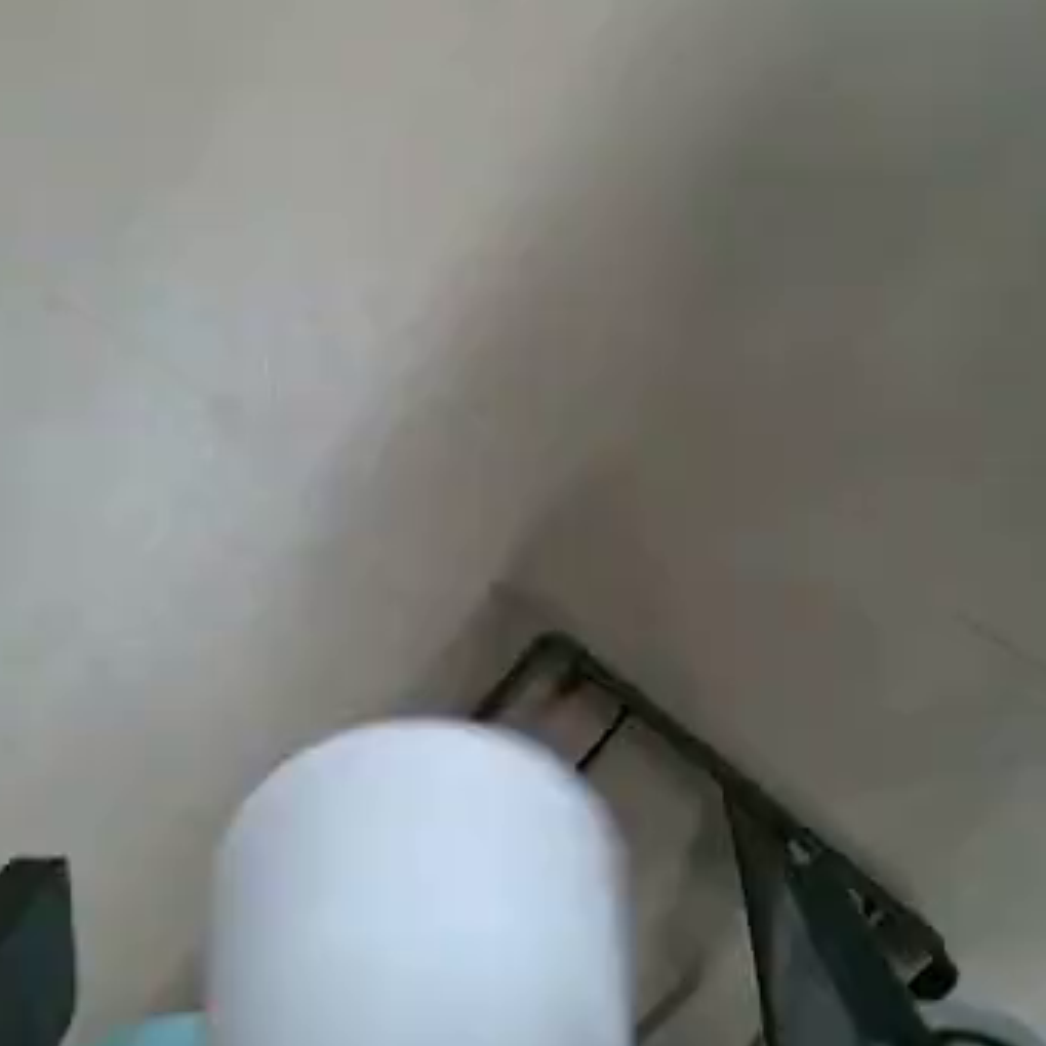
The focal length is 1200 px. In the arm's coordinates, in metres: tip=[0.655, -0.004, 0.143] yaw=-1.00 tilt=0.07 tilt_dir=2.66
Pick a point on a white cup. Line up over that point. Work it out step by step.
White cup: at (416, 946)
Where the gripper would land: (432, 882)
Gap right in the picture ≈ -0.002 m
Gap up in the picture ≈ -0.006 m
Picture right, in the arm's axes = (cos(yaw), sin(yaw)) = (cos(-1.00), sin(-1.00)) = (0.540, -0.841)
Picture up, in the arm's axes = (-sin(yaw), cos(yaw)) = (0.841, 0.540)
Move = gap right * picture right + gap up * picture up = -0.002 * (0.540, -0.841) + (-0.006) * (0.841, 0.540) = (-0.006, -0.002) m
Target = tip + move = (0.655, -0.004) + (-0.006, -0.002) = (0.649, -0.006) m
Distance to move = sqrt((-0.006)^2 + (-0.002)^2) = 0.006 m
Already lined up (within 0.02 m)? 0.006 < 0.02, so yes
